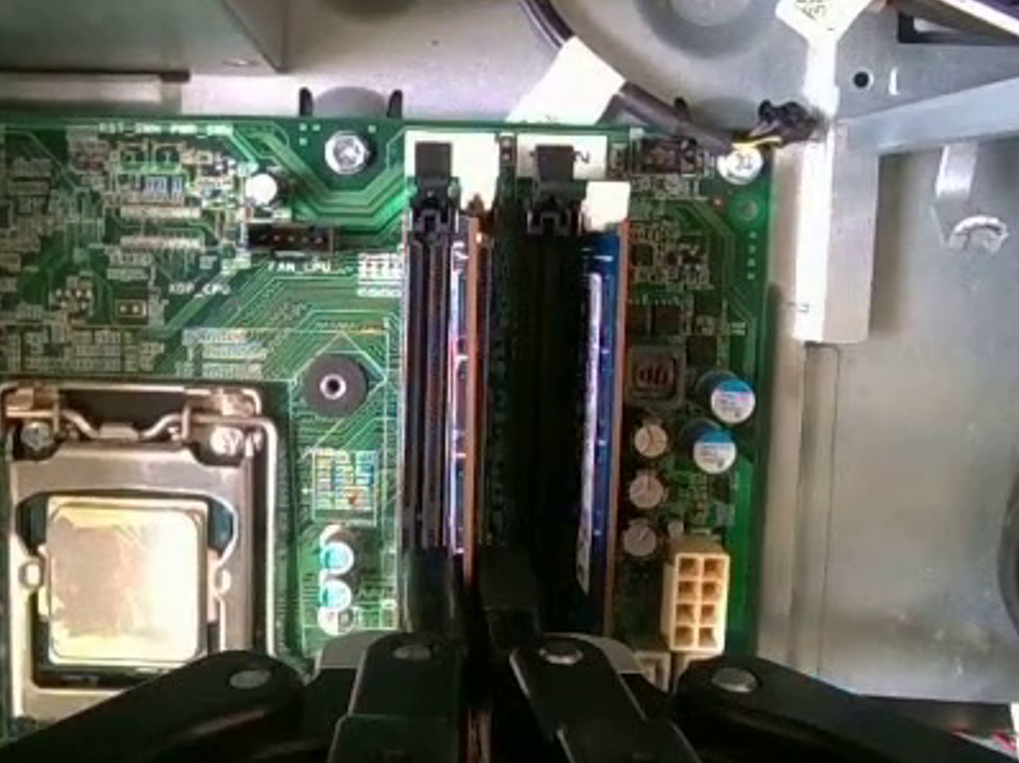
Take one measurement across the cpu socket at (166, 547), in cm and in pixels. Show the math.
True size: about 4.9 cm
Edges: (8, 553), (269, 544)
Size in the image = sqrt((269 - 8)^2 + (553 - 544)^2) = 261 px
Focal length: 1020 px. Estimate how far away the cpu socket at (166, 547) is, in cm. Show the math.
Depth = focal length * true size / size in the image = 1020 * 4.9 / 261 = 19.1 cm
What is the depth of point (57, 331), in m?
0.19
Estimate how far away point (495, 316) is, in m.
0.17
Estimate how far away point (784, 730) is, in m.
0.10
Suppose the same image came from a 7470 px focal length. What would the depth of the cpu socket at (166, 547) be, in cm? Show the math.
Depth = focal length * true size / size in the image = 7470 * 4.9 / 261 = 140.2 cm
